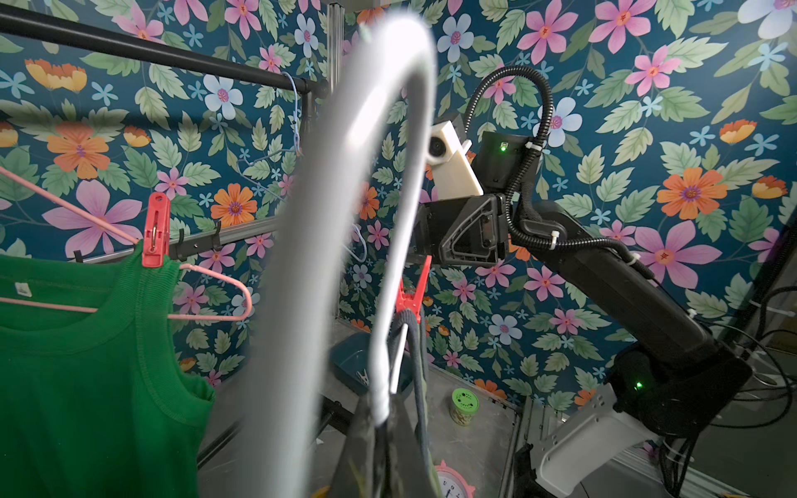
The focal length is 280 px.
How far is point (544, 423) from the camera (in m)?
0.730
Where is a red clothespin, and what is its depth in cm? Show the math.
Pixel: (156, 230)
Endpoints: (153, 267), (161, 193)
Apparent span = √((161 − 153)² + (267 − 193)²) = 74 px
Actual span ≈ 5.7 cm
Distance from the camera = focal length × actual span / apparent span = 280 × 5.7 / 74 = 21.6 cm
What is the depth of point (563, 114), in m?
0.584
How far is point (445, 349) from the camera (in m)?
0.933
